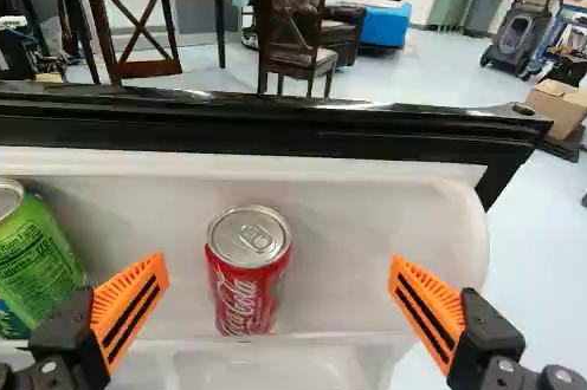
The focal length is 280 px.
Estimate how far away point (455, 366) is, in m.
0.093
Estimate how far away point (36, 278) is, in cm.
17.2
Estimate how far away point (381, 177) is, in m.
0.188
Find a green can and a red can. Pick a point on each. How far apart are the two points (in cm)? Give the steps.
Green can: at (4, 259), depth ≈ 15.3 cm
Red can: at (247, 273), depth ≈ 16.7 cm
Gap in the image plane ≈ 13.3 cm
Depth gap = 16.7 - 15.3 = 1.4 cm
Distance = √(gap in the image plane² + depth gap²) = √(13.3² + 1.4²) = 13.4 cm
